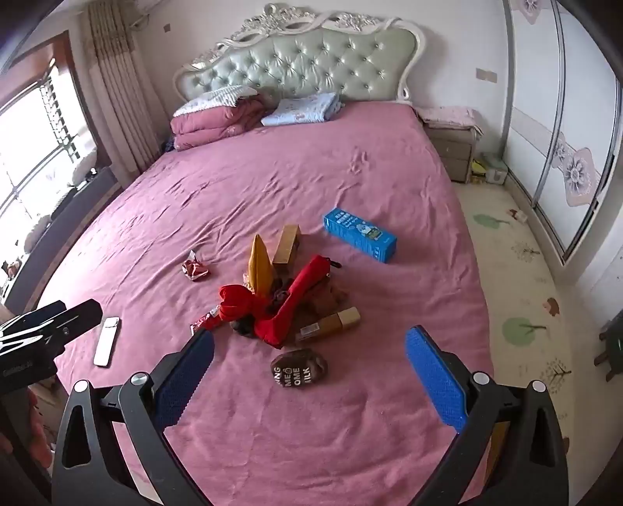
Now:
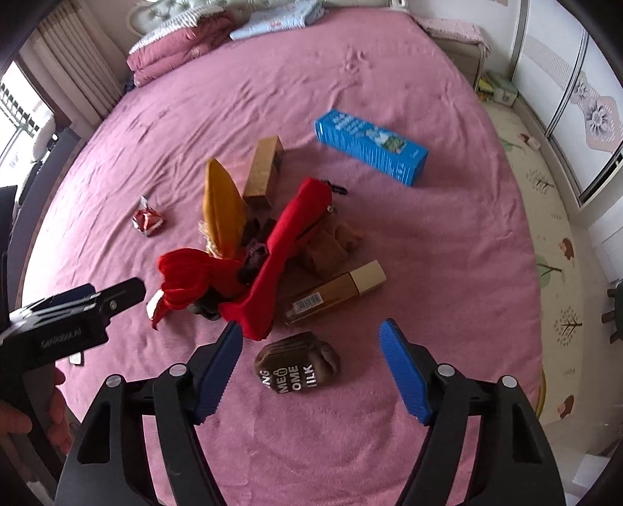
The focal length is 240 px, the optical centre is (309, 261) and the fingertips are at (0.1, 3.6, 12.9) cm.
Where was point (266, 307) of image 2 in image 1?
[284, 324]
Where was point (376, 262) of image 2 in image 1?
[355, 308]
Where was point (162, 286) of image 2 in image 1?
[220, 304]
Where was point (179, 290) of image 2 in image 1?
[233, 307]
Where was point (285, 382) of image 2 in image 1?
[290, 378]
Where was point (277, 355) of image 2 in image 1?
[286, 359]
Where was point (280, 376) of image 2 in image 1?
[287, 373]
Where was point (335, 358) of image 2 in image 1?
[324, 364]
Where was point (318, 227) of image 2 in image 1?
[319, 286]
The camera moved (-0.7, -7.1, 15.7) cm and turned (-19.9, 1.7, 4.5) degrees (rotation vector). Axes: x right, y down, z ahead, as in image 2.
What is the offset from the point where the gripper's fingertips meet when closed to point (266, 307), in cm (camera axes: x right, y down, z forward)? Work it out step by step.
In image 1: (284, 324)
Lens distortion: small
Corrected for the turn = (284, 324) rotated by (19.9, -1.7, -4.5) degrees = (279, 241)
Disparity in y = 241 - 307 = -66 px
Pixels from centre = 241 - 261 = -20 px
Depth = (focal length · move down - pixels from centre · move ahead) / disparity = (240 · (-7.1) - (-20) · 15.7) / (-66) = (-1704 - (-314)) / (-66) = -1390 / (-66) = 21.1 cm
Right of the camera = (x - centre x) · depth / focal length = (266 - 309) · 21.1 / 240 = -3.8 cm
Down from the camera = (y - centre y) · depth / focal length = (307 - 261) · 21.1 / 240 = 4.0 cm
From the fingertips = (right, down, depth) - fingertips = (-3.8, 4.0, 21.1) - (0.1, 3.6, 12.9) = (-3.9, 0.4, 8.2) cm
Would the fingertips close on that exact spot? no
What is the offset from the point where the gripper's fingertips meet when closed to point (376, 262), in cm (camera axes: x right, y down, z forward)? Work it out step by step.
In image 1: (355, 308)
Lens distortion: small
Corrected for the turn = (355, 308) rotated by (19.9, -1.7, -4.5) degrees = (348, 220)
Disparity in y = 220 - 262 = -42 px
Pixels from centre = 220 - 261 = -41 px
Depth = (focal length · move down - pixels from centre · move ahead) / disparity = (240 · (-7.1) - (-41) · 15.7) / (-42) = (-1704 - (-643.7)) / (-42) = -1060.3 / (-42) = 25.2 cm
Right of the camera ≈ 7.3 cm
Down from the camera ≈ 0.1 cm
From the fingertips = (right, down, depth) - fingertips = (7.3, 0.1, 25.2) - (0.1, 3.6, 12.9) = (7.2, -3.5, 12.3) cm
Would the fingertips close on that exact spot? no
